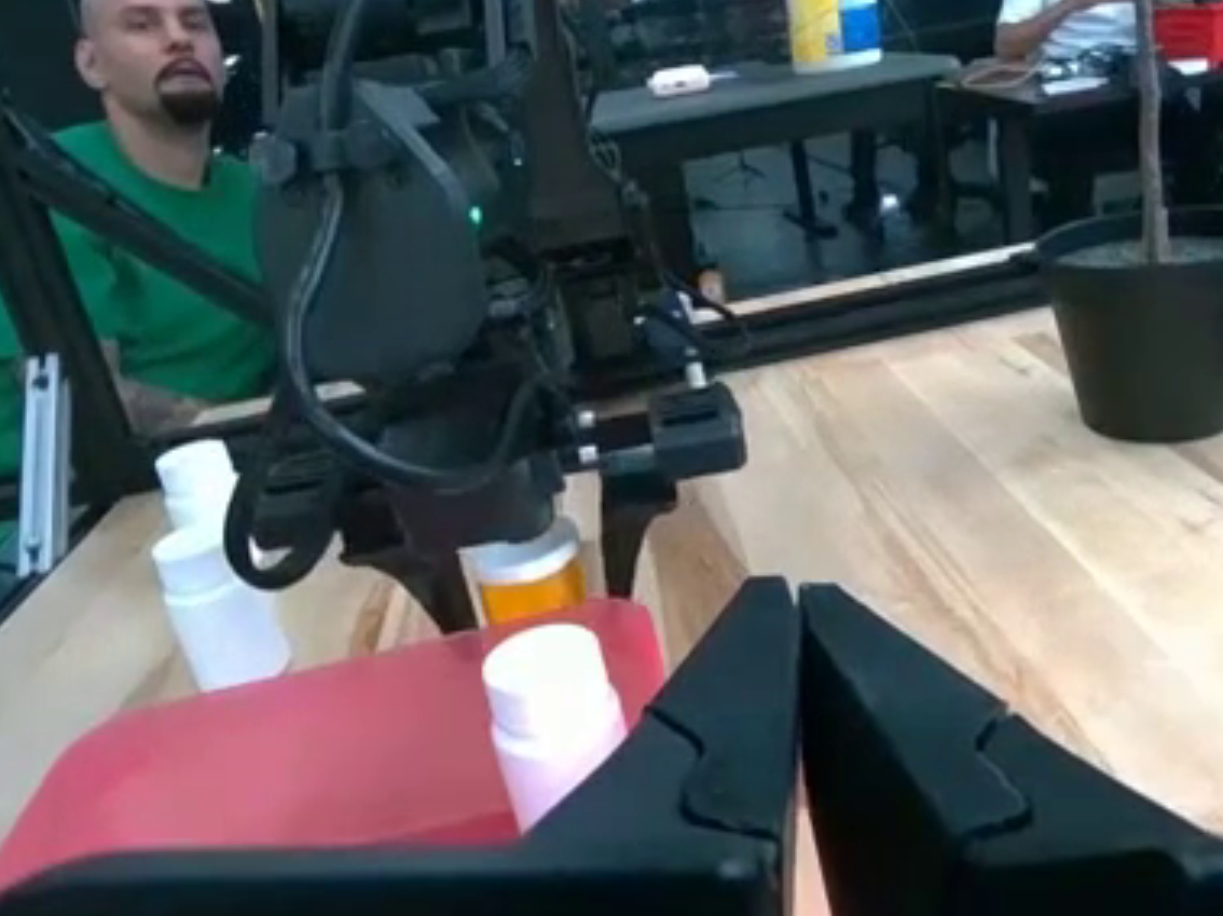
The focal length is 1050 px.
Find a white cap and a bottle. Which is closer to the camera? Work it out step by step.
White cap: at (519, 678), depth: about 26.6 cm
Bottle: at (231, 642), depth: about 46.4 cm
Comparison: 26.6 < 46.4
Closer to the camera: white cap
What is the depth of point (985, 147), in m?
3.494
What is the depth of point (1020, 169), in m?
3.138
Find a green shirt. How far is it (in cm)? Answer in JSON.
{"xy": [195, 354], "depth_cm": 143.8}
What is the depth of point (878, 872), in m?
0.072
